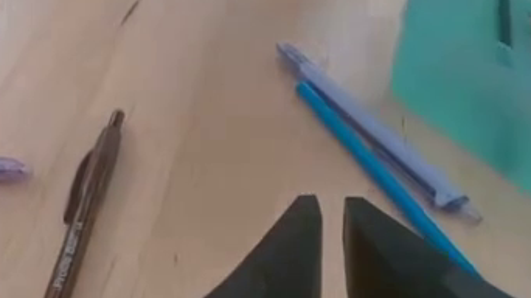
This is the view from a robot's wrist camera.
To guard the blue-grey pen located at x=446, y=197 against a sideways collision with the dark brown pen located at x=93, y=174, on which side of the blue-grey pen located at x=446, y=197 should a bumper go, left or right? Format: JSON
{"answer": "left"}
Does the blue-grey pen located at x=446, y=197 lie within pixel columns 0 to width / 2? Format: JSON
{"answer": "no"}
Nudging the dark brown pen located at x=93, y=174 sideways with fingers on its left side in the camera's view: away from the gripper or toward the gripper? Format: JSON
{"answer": "toward the gripper"}
